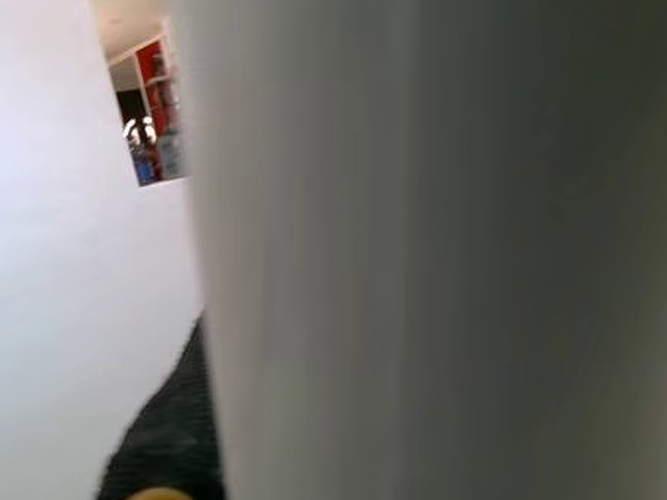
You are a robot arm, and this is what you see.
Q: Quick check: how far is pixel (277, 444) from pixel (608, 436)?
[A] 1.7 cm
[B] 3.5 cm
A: B
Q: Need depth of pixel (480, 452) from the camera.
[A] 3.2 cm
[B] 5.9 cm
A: B
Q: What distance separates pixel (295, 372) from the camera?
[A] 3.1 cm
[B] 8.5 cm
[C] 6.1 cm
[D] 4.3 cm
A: C
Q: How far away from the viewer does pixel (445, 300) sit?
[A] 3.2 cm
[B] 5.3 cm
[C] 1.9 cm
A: B
